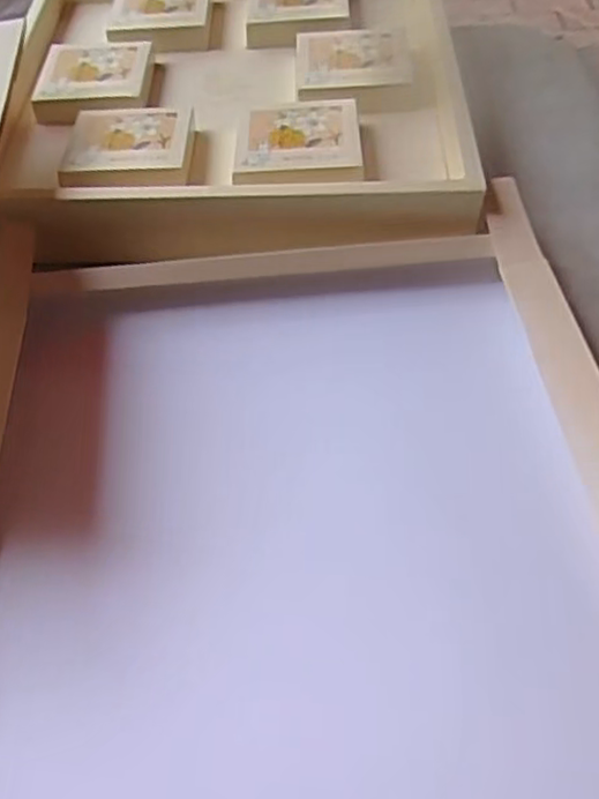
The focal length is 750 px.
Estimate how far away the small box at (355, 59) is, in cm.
56.6
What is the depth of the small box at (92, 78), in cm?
58.8
